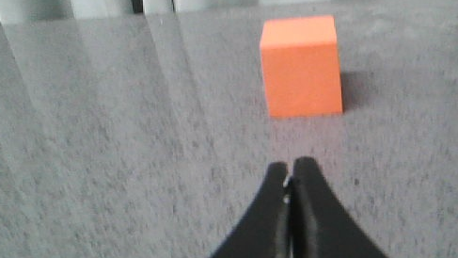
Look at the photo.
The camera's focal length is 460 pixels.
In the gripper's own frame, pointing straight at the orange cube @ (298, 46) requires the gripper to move down.
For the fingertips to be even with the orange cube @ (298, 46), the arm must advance 231 millimetres.
